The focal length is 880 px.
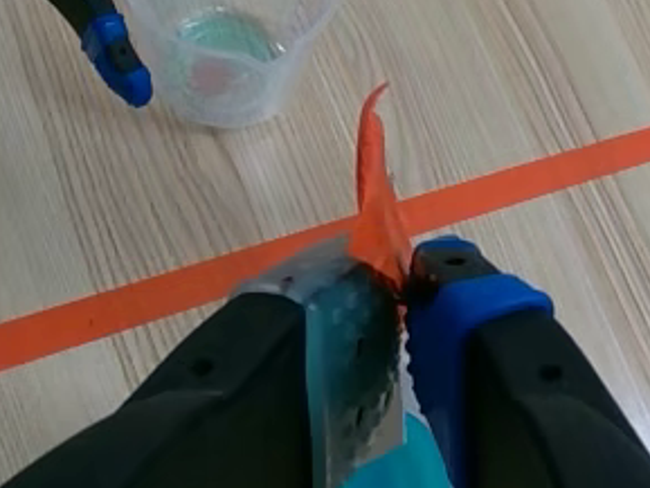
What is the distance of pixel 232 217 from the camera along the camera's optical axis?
44.1cm

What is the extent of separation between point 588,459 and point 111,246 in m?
0.374

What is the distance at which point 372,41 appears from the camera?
1.588 feet

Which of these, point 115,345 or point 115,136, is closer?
point 115,345

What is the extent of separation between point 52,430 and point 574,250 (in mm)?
266

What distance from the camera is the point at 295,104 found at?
465mm

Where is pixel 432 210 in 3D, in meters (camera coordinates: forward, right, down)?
(0.456, 0.056, -0.018)

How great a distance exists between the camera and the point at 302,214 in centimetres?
44.6

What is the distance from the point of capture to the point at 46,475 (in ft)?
0.250

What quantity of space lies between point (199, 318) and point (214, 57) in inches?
4.67

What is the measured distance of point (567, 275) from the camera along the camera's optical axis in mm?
456

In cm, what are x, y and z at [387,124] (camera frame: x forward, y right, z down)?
(46.9, 3.4, -6.3)

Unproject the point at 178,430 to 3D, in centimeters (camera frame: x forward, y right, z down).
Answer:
(8.2, -1.3, 1.7)

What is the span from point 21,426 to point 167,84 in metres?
0.165

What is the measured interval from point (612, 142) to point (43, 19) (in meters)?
0.304

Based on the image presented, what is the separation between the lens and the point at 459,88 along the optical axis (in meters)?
0.483

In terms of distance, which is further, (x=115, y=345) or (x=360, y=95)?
(x=360, y=95)

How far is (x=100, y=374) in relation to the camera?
408 mm

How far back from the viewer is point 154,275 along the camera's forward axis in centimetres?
42.6

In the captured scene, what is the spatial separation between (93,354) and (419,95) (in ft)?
0.688
